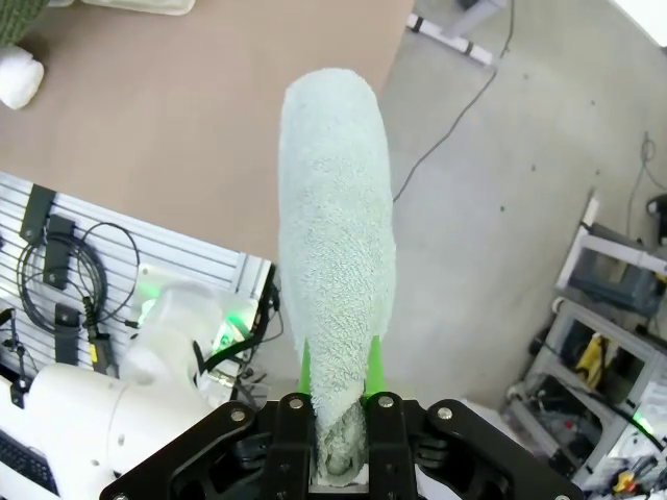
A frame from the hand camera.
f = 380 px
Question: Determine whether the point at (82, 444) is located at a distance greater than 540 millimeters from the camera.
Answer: No

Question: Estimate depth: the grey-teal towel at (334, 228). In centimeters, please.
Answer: 15.2 centimeters

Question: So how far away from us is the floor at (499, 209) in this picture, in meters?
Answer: 1.518 meters

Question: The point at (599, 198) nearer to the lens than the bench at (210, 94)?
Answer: No

